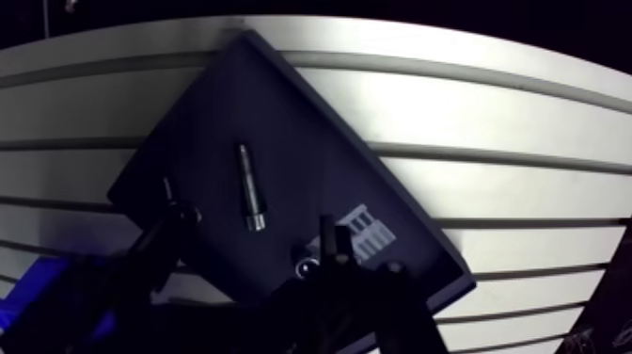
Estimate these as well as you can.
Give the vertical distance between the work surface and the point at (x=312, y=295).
It's 117 millimeters up.

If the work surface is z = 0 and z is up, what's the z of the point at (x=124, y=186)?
It's 23 millimeters up.

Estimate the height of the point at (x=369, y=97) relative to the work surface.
It's 0 millimeters up.

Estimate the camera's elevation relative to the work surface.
It's 193 millimeters up.

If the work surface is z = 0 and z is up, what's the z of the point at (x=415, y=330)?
It's 131 millimeters up.

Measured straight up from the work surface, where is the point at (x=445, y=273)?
Its height is 16 millimeters.

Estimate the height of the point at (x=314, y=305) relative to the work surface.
Its height is 121 millimeters.

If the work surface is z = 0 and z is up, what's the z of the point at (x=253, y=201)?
It's 18 millimeters up.

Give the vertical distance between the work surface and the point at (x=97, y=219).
It's 0 millimeters up.

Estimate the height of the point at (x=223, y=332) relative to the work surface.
Its height is 133 millimeters.

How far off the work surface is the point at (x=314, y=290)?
It's 114 millimeters up.

